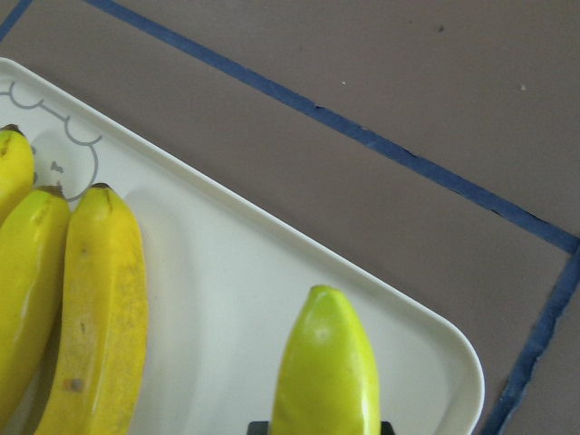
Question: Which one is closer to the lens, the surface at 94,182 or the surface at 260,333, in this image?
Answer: the surface at 260,333

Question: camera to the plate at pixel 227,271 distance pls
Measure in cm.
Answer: approx. 24.2 centimetres

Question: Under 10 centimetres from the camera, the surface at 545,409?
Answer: no

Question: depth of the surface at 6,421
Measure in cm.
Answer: approx. 22.4 centimetres

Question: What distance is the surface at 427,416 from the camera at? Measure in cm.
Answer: approx. 20.9 centimetres

